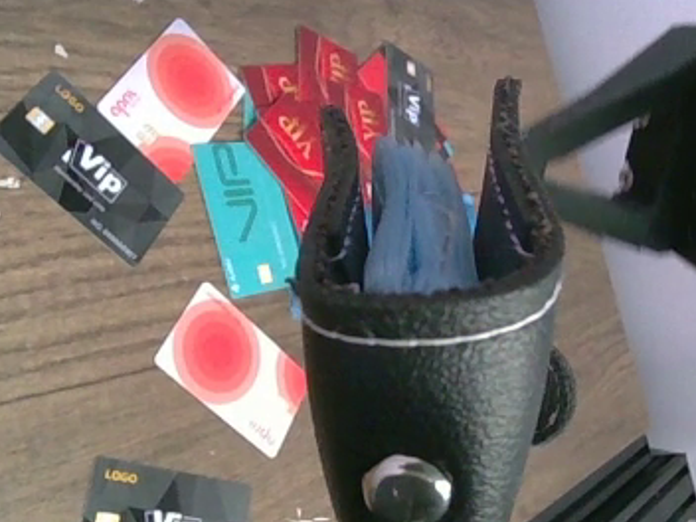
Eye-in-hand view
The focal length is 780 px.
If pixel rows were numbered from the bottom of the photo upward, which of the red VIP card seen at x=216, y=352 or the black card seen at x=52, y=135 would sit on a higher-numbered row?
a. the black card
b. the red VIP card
a
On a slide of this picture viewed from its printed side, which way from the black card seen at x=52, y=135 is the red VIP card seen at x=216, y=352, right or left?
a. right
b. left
a
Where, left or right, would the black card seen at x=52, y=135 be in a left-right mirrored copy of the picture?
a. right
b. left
a
